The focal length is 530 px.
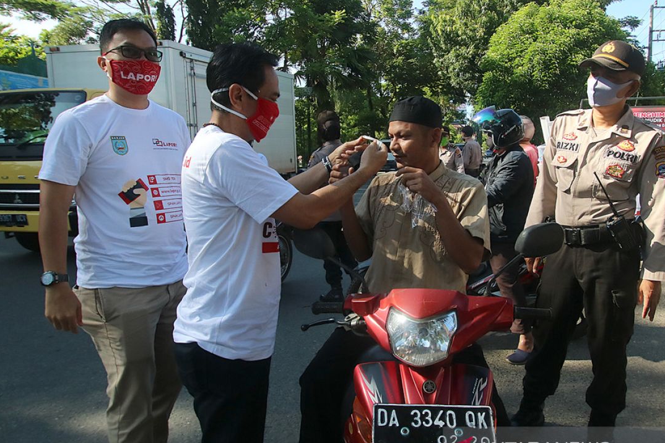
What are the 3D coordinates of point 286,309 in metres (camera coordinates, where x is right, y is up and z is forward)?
(-0.46, -0.88, 5.34)

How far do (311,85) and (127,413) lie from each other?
2131 cm

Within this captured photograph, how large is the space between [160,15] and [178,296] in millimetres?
25909

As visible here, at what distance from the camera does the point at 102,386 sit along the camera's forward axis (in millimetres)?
3692

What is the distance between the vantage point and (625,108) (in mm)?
2720

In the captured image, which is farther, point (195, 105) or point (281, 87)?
point (281, 87)

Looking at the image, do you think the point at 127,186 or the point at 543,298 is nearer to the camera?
the point at 127,186

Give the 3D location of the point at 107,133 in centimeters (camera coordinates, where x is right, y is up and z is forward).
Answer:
(-93, 37, 221)

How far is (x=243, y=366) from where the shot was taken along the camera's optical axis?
1.82 meters

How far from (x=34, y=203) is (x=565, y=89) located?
19.3 metres

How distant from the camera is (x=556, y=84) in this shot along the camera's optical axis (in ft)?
67.6

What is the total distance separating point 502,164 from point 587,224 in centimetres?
159

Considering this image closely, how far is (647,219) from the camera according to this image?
258 centimetres

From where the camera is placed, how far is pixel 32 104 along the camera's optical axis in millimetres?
7289

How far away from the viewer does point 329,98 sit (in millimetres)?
22772

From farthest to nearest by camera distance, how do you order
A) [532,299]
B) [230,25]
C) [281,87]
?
[230,25], [281,87], [532,299]

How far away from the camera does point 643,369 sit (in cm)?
386

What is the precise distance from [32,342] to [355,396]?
3.76 m

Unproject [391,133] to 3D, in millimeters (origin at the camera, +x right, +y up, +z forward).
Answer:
(242, 365, 2205)

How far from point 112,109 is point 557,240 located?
1873mm

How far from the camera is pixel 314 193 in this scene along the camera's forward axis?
1.79m

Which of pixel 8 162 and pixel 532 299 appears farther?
pixel 8 162

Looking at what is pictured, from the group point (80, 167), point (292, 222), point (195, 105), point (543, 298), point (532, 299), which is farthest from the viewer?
point (195, 105)
